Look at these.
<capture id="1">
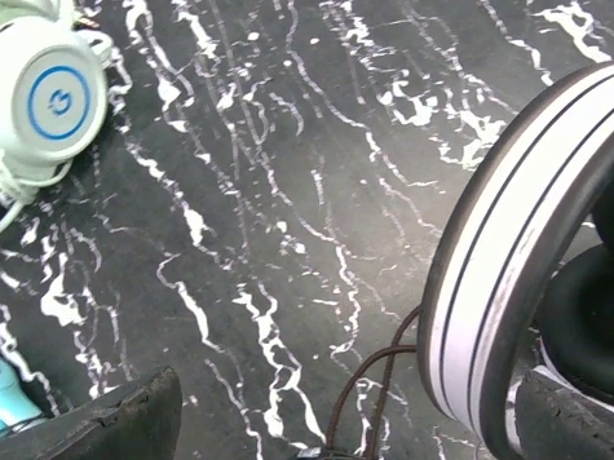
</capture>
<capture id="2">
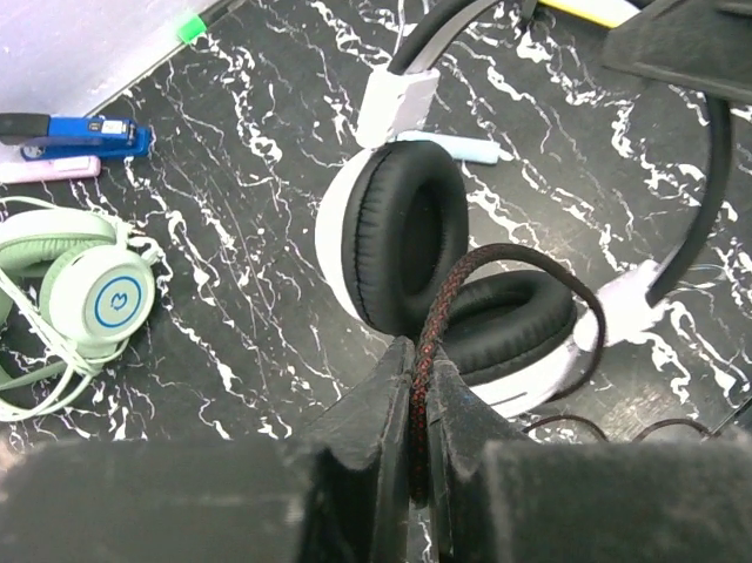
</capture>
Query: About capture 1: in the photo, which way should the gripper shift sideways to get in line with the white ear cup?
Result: Left.
